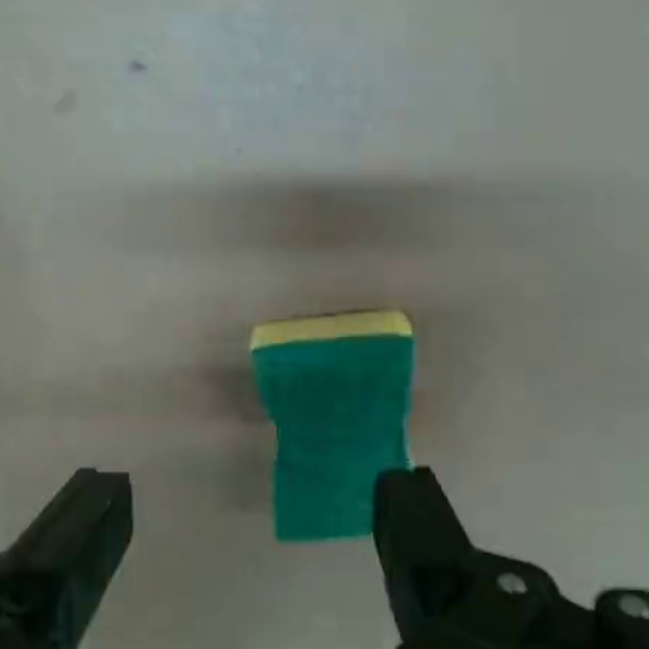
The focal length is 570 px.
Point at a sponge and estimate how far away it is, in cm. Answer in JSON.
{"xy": [333, 373], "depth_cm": 24.6}
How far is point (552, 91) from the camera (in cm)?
23.7
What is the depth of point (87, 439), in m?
0.285
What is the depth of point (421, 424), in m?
0.280
